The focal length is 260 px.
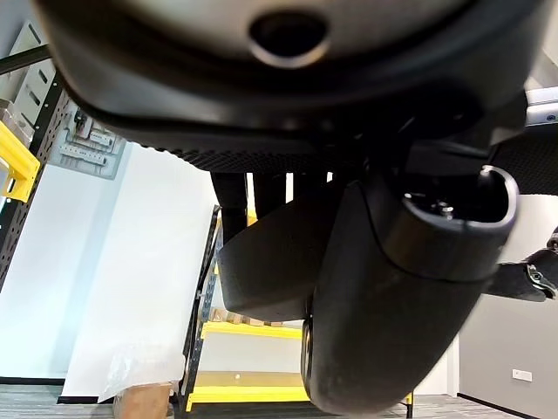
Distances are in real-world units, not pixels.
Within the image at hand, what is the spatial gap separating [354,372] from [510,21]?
0.080m

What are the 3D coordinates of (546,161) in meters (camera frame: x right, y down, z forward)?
(0.162, -0.038, 0.165)

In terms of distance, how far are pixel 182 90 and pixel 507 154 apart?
20.0 centimetres

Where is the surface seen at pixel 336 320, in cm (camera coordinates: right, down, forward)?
(1.2, 2.5, 6.7)

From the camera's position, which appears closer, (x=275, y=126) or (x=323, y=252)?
(x=275, y=126)

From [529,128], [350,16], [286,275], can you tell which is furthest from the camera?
[529,128]

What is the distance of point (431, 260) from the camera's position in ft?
0.176

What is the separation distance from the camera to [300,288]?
8.4cm

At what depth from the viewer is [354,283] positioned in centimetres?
6.2

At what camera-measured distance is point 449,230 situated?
0.050m

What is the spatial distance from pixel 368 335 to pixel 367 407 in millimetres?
31

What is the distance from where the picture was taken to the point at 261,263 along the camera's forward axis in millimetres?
93

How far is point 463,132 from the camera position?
2.05 inches

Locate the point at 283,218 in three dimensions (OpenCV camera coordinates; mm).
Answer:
(-2, -1, 89)

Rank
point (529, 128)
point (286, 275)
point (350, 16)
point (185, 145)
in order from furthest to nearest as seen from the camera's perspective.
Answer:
1. point (529, 128)
2. point (286, 275)
3. point (185, 145)
4. point (350, 16)

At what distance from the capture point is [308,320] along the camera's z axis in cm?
8.2

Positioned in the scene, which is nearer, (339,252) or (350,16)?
(350,16)

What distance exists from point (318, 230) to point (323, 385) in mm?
46

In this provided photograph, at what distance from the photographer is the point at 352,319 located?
0.064 m

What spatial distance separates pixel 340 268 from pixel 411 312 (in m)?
0.018

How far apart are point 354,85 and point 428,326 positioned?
0.183ft

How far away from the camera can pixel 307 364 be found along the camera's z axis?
0.268ft

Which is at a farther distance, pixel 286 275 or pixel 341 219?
pixel 286 275
